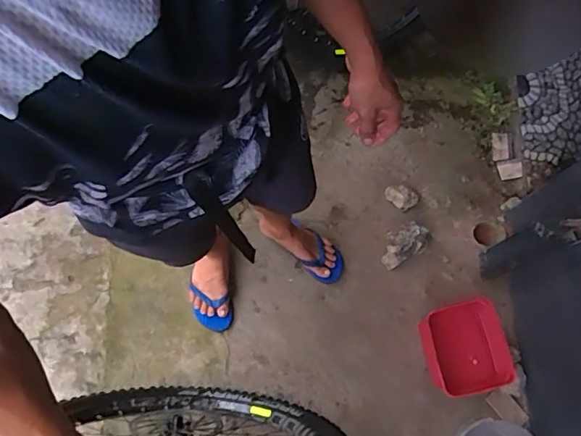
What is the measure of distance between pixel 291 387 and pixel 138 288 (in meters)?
0.49

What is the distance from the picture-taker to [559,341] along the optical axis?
3.850ft

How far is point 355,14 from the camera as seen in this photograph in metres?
0.55

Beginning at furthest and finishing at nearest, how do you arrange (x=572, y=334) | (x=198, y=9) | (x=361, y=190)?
(x=361, y=190) > (x=572, y=334) > (x=198, y=9)

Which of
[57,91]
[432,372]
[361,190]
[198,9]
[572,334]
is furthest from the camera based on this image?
[361,190]

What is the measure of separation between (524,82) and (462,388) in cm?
93.2

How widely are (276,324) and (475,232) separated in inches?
24.43

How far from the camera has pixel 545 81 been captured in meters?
1.57

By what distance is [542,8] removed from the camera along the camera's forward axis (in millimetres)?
1639

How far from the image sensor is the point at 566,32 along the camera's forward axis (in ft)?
5.33

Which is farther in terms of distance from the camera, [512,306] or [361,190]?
[361,190]

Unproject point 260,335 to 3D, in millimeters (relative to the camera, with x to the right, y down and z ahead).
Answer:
(-80, 313, 1348)

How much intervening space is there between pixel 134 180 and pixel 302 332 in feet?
3.34

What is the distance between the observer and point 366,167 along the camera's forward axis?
149.4 cm

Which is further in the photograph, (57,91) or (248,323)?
(248,323)

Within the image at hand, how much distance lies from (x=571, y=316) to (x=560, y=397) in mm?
197

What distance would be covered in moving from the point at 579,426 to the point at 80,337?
1.21 metres

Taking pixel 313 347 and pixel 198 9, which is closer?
pixel 198 9

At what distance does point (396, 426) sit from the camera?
4.322 ft

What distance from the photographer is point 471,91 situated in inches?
61.19

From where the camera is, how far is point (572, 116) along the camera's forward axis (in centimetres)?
152.2

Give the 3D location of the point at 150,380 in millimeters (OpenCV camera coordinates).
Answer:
(-359, 417, 1300)

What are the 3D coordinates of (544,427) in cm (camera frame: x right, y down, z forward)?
(60.7, 50.2, 121.3)
